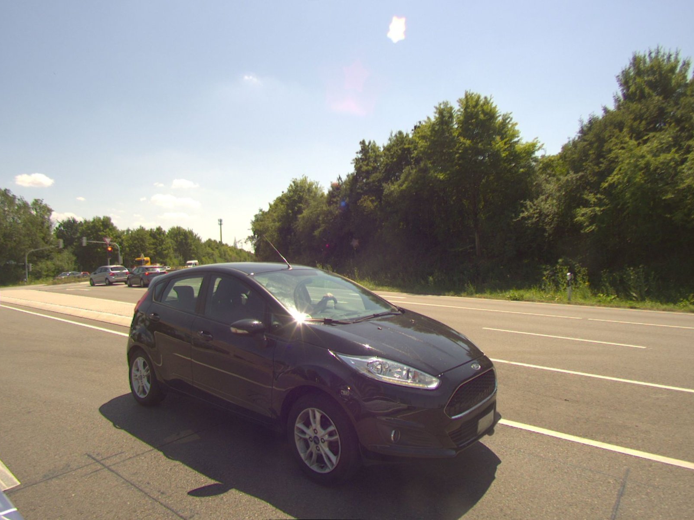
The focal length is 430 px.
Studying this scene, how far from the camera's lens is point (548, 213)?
22.5 metres

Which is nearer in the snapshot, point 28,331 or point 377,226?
point 28,331

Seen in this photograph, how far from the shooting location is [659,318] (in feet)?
42.2

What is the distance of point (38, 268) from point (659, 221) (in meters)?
88.1

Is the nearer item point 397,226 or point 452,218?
point 452,218

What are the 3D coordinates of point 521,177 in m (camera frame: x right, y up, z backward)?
(9.90, 4.56, -25.50)

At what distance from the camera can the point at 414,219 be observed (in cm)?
3003

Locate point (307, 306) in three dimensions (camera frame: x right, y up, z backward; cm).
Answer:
(-41, -47, -451)

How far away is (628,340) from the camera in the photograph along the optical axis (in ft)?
28.8

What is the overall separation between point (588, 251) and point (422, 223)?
10.3m

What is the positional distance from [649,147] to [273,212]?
139 feet

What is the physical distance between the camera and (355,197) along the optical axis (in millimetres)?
33745

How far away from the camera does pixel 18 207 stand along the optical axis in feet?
225

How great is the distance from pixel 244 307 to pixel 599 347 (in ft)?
21.2

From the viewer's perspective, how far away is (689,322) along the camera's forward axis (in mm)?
11994

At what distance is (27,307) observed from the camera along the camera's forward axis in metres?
15.8

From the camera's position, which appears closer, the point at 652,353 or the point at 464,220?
the point at 652,353

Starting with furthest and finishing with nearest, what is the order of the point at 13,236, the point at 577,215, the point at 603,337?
the point at 13,236 > the point at 577,215 > the point at 603,337

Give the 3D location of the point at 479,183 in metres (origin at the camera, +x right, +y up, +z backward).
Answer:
(7.51, 4.24, -25.39)

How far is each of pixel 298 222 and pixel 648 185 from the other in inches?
1317

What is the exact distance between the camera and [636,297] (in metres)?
18.3

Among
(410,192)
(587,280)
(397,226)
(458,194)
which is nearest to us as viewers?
(587,280)

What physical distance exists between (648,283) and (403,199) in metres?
13.8
